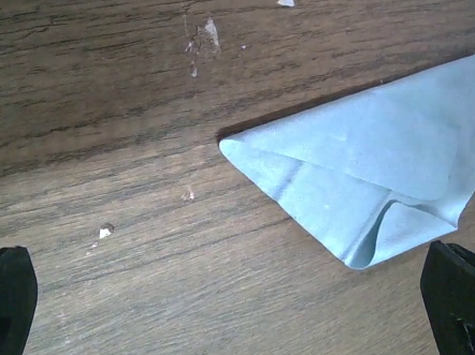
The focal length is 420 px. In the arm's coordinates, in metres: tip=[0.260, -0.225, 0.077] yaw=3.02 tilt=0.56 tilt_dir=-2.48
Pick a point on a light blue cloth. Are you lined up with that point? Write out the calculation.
Light blue cloth: at (376, 169)
Where the gripper would land: (154, 202)
Gap right in the image ≈ 0.108 m
Gap up in the image ≈ 0.004 m
Image right, in the arm's axes = (cos(yaw), sin(yaw)) = (cos(3.02), sin(3.02)) = (-0.993, 0.121)
Image up, in the arm's axes = (-sin(yaw), cos(yaw)) = (-0.121, -0.993)
Move = gap right × image right + gap up × image up = 0.108 × (-0.993, 0.121) + 0.004 × (-0.121, -0.993) = (-0.108, 0.009) m
Target = tip + move = (0.260, -0.225) + (-0.108, 0.009) = (0.152, -0.216) m
Distance to move = √((-0.108)² + 0.009²) = 0.108 m
Lined up (within 0.02 m)? 0.108 ≥ 0.02, so no
